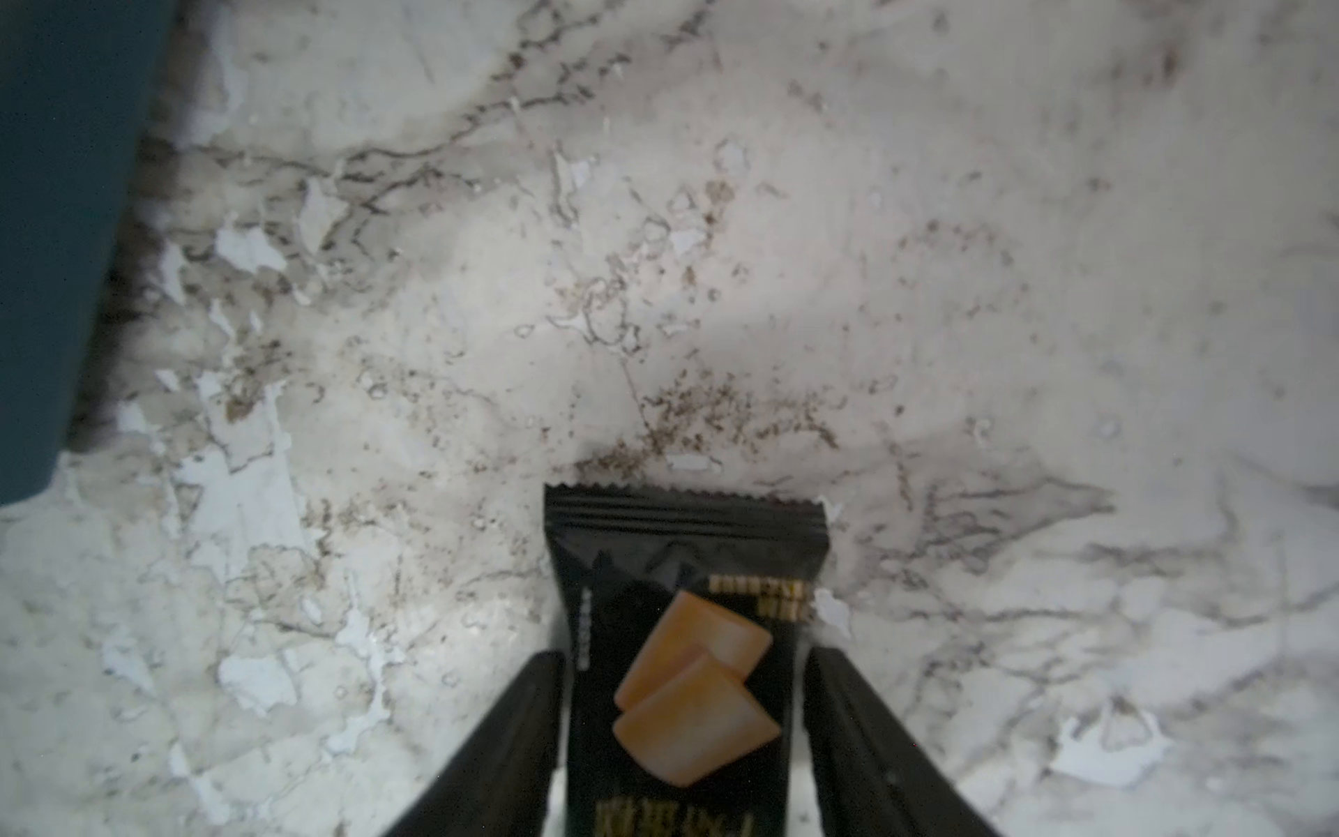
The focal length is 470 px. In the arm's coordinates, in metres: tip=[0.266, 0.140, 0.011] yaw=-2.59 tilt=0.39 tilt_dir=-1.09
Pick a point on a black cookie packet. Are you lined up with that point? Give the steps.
Black cookie packet: pixel (689, 551)
Where the gripper would land: (676, 683)
Error right in the picture ≈ 0.003 m
Error up in the picture ≈ 0.029 m
Picture right, in the arm's axes = (cos(yaw), sin(yaw)) = (cos(-2.59), sin(-2.59)) = (-0.852, -0.524)
Picture up, in the arm's axes = (-sin(yaw), cos(yaw)) = (0.524, -0.852)
Move = error right * picture right + error up * picture up = 0.003 * (-0.852, -0.524) + 0.029 * (0.524, -0.852) = (0.013, -0.026) m
New position = tip + move = (0.266, 0.140) + (0.013, -0.026) = (0.279, 0.114) m
Distance to move = sqrt(0.013^2 + (-0.026)^2) = 0.029 m
Lined up (within 0.02 m)? 0.029 >= 0.02, so no
